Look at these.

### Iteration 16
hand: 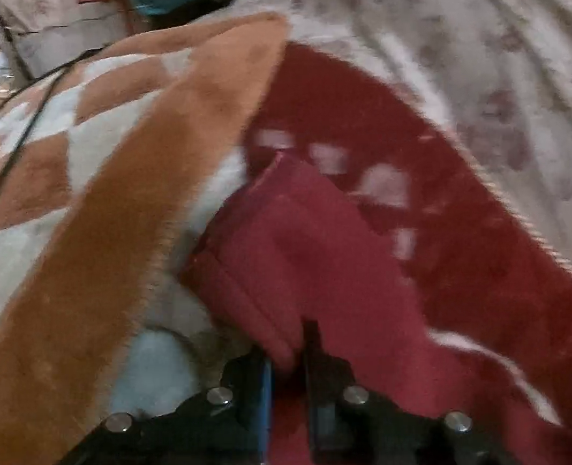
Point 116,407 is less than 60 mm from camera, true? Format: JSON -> {"result": false}
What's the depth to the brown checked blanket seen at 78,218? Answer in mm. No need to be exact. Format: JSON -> {"result_mm": 121}
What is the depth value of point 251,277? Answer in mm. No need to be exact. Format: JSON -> {"result_mm": 105}

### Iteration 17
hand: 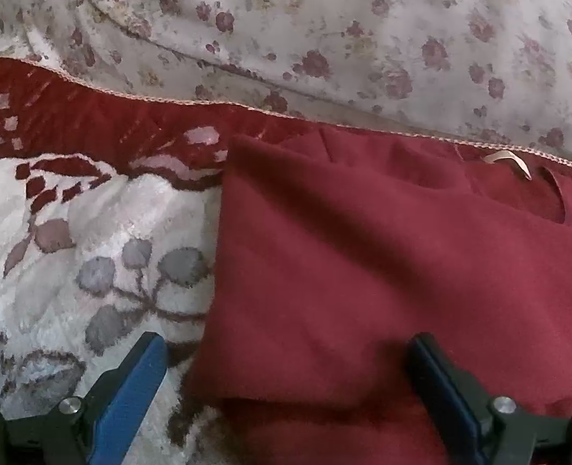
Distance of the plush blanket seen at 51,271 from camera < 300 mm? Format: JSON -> {"result": true}
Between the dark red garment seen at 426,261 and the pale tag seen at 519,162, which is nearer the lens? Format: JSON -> {"result": "dark red garment"}
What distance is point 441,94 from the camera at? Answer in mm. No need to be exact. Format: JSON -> {"result_mm": 261}
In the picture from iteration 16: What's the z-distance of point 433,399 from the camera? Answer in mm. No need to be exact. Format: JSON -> {"result_mm": 136}

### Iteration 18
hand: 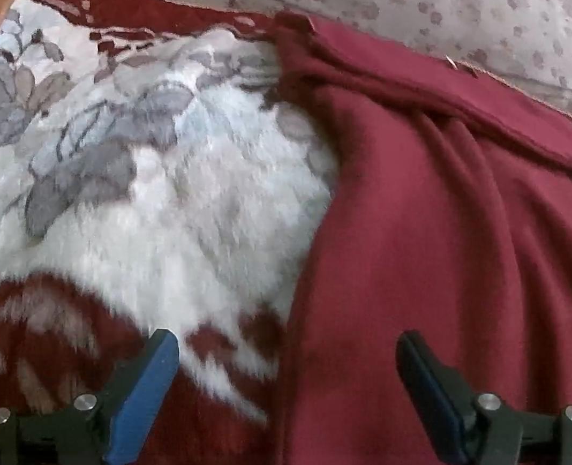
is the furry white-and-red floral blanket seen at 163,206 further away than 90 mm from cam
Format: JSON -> {"result": true}

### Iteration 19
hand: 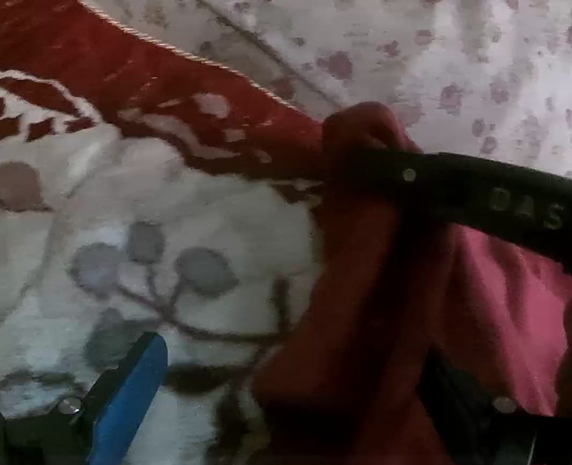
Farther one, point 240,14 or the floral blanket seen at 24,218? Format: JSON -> {"result": "point 240,14"}
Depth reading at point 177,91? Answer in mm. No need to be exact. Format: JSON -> {"result_mm": 214}
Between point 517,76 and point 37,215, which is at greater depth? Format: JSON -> {"result": "point 517,76"}
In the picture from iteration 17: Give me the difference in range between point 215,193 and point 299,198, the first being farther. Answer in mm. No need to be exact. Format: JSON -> {"result_mm": 52}
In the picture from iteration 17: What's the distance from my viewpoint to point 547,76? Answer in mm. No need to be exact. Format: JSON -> {"result_mm": 223}
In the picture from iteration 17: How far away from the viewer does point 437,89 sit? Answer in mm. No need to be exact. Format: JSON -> {"result_mm": 259}
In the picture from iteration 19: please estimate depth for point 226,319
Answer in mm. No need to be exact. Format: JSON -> {"result_mm": 134}
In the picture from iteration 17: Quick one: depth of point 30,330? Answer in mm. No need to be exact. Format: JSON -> {"result_mm": 128}
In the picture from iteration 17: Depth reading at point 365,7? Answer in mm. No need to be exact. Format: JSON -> {"result_mm": 239}
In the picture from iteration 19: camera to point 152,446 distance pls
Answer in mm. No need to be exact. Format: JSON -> {"result_mm": 93}
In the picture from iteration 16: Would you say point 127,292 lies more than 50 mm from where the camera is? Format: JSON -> {"result": true}
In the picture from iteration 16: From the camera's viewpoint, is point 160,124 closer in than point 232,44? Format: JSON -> {"result": true}
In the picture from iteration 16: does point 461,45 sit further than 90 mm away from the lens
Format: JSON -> {"result": true}
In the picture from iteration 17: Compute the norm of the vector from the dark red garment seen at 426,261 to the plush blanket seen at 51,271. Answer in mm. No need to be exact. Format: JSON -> {"result_mm": 209}
